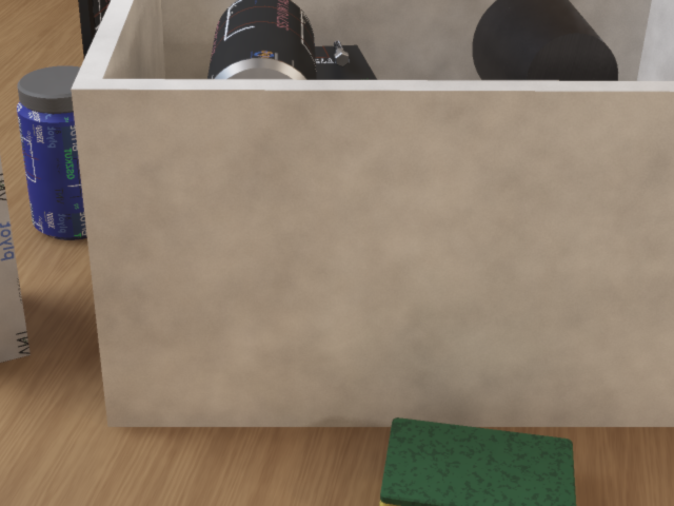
What's the camera depth reading for the cup at column 539, row 44 (m)?
0.643 metres

What's the camera depth reading for the surface at column 441, row 19 (m)?
0.814 metres

What's the camera depth reading for the surface at column 275, row 353 (m)?
0.617 metres

What's the camera depth reading for the surface at column 81, row 228 (m)?
0.820 metres

What's the camera depth reading for the surface at column 474, row 445 (m)?
0.595 metres

What's the camera depth reading for the surface at column 669, row 336 (m)?
0.622 metres

